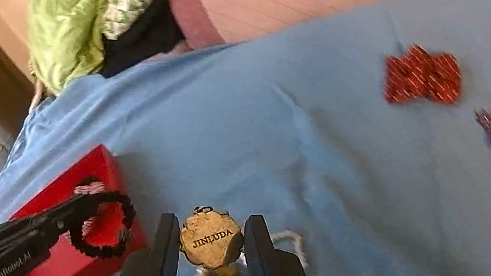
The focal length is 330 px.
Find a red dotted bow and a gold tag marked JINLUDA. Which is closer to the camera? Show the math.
Red dotted bow: pixel (415, 75), depth ≈ 29.1 cm
Gold tag marked JINLUDA: pixel (213, 239), depth ≈ 11.5 cm
Depths: 11.5 < 29.1
Closer: gold tag marked JINLUDA
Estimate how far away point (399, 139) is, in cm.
29.3
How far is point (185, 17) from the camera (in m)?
0.697
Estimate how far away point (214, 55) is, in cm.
65.8
